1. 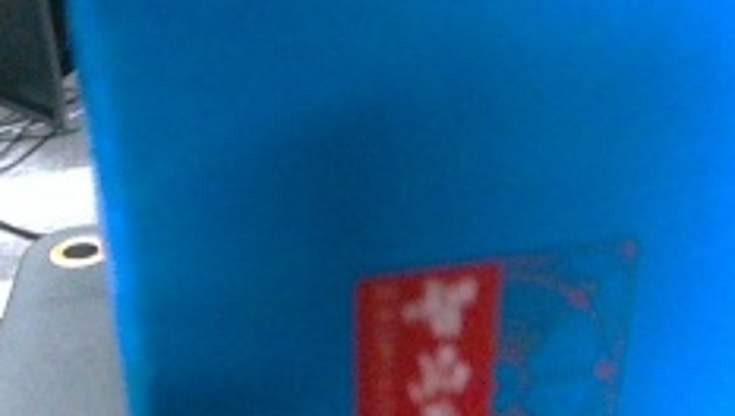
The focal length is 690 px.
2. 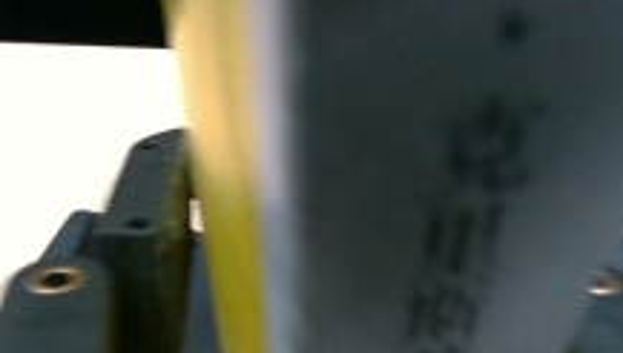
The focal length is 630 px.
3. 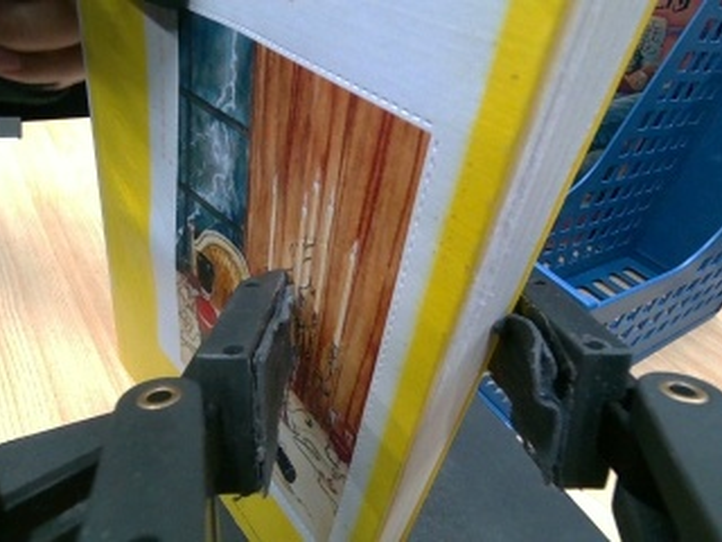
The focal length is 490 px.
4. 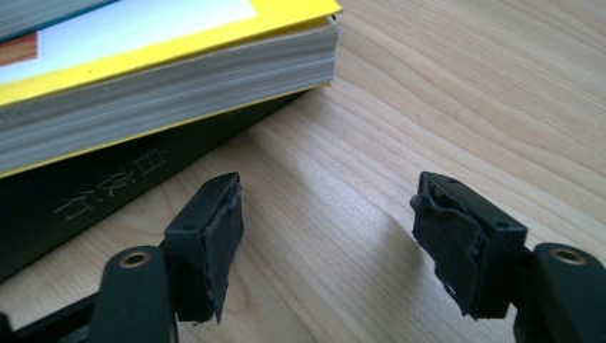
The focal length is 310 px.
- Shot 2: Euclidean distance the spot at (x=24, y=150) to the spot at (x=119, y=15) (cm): 86
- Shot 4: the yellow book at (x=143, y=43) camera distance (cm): 7
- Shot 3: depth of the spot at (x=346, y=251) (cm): 9
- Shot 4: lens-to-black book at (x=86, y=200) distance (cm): 9
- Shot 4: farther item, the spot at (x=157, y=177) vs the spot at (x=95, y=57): spot at (x=157, y=177)
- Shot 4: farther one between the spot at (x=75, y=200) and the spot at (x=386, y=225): spot at (x=386, y=225)
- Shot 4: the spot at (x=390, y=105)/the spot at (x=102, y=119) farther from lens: spot at (x=390, y=105)
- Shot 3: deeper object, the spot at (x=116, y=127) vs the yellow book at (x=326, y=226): spot at (x=116, y=127)
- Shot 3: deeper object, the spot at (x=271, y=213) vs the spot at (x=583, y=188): spot at (x=583, y=188)
